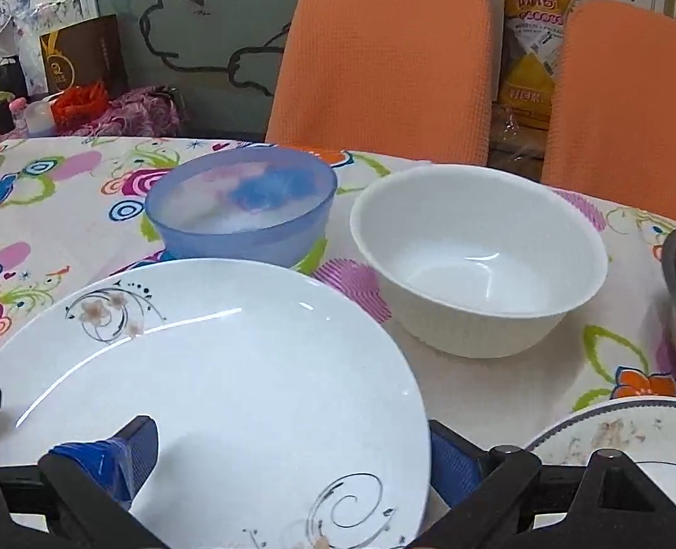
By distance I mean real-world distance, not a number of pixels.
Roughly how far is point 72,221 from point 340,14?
586 mm

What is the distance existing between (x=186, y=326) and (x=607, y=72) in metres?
0.725

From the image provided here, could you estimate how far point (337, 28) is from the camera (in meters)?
0.698

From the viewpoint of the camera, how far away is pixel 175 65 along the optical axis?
139.7 centimetres

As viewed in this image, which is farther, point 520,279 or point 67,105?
point 67,105

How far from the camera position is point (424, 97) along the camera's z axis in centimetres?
68.2

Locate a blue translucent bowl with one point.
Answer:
[242, 214]

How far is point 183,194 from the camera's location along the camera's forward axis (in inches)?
9.71

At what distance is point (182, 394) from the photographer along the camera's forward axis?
17.3 cm

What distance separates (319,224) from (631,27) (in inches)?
27.81

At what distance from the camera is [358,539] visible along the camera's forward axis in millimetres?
116

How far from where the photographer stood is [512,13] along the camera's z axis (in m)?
0.886

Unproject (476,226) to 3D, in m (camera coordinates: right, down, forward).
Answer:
(0.072, -0.026, 0.237)

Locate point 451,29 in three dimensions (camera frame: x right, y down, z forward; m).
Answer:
(0.179, -0.374, 0.629)

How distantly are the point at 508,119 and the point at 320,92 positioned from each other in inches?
16.56

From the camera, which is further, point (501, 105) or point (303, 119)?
point (501, 105)

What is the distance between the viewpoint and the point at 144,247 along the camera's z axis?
0.270 metres

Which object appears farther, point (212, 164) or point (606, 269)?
point (212, 164)

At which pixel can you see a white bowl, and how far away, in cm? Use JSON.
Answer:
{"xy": [480, 258], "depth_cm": 23.8}
